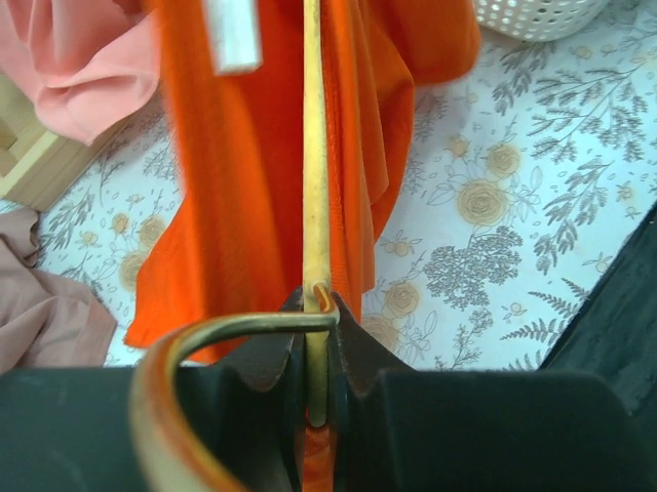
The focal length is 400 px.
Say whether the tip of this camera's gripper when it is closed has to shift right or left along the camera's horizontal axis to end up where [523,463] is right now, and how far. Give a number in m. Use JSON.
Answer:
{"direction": "right", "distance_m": 0.016}

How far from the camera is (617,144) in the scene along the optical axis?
329 mm

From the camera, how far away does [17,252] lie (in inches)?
15.84

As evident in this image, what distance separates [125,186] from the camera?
0.414m

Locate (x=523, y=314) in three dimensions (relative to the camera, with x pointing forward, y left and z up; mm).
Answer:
(320, -162, -52)

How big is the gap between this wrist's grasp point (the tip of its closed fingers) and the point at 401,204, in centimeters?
22.5

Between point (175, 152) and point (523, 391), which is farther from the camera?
point (175, 152)

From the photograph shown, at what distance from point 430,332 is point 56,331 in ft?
1.138

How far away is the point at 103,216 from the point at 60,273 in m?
0.073

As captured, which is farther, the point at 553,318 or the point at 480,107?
the point at 480,107

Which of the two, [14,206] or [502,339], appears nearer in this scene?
[502,339]

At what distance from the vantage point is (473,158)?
350mm

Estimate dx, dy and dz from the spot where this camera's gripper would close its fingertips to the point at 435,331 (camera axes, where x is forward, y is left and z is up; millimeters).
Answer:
(181, -96, -49)

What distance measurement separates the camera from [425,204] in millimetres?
351

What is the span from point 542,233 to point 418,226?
10.0cm

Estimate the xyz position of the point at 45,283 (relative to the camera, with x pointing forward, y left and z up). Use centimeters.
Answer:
(40.4, 27.9, -3.4)

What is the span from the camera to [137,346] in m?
0.371

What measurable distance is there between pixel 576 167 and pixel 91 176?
1.528ft

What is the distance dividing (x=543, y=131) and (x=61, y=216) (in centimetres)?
47.9

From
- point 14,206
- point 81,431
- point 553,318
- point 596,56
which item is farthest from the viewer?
point 14,206

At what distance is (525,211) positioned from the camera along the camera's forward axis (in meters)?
0.334

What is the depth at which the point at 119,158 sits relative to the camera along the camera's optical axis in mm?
422

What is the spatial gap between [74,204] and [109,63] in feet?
0.499

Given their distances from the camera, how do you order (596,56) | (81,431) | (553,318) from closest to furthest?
(81,431) → (553,318) → (596,56)

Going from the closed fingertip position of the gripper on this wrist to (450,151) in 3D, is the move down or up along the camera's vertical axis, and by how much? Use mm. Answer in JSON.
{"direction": "up", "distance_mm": 105}

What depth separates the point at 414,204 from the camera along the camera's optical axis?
353 mm

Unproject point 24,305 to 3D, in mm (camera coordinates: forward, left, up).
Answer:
(386, 287, -55)
